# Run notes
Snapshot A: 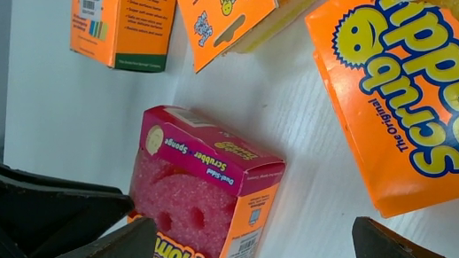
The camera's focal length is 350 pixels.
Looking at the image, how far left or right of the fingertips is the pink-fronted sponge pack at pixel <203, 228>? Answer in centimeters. 3.4 to the left
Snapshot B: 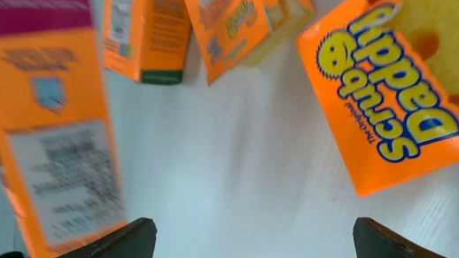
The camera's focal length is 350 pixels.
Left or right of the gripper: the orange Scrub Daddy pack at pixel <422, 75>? right
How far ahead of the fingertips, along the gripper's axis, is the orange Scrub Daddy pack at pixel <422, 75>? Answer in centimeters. 6.5
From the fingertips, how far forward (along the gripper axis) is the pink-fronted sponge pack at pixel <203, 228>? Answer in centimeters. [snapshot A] 3.9
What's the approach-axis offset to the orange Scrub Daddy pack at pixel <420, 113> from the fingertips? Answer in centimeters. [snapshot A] 2.9
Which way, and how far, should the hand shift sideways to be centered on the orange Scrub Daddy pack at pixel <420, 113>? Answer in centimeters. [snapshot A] 6.8 to the right
